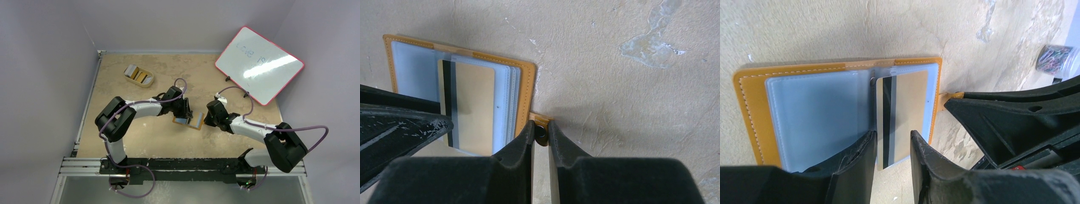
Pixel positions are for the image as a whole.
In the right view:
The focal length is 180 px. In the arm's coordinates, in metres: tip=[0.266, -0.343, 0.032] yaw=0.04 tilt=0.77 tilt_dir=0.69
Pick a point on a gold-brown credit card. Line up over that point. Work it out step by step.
Gold-brown credit card: pixel (906, 114)
Spot straight below the gripper: (885, 128)
Offset right in the picture ~ 0.024 m
Offset up in the picture ~ 0.006 m
Picture right, in the arm's axes = (cos(yaw), sin(yaw)) = (cos(0.04), sin(0.04)) = (0.999, 0.040)
Picture up, in the arm's axes = (-sin(yaw), cos(yaw)) = (-0.040, 0.999)
Move = offset right * picture right + offset up * picture up = 0.024 * (0.999, 0.040) + 0.006 * (-0.040, 0.999) = (0.024, 0.007) m
Goal = tip + move = (0.266, -0.343) + (0.024, 0.007) = (0.290, -0.336) m
Distance to move = sqrt(0.024**2 + 0.007**2) = 0.025 m
Lined up before moving (within 0.02 m)? 0.025 >= 0.02, so no
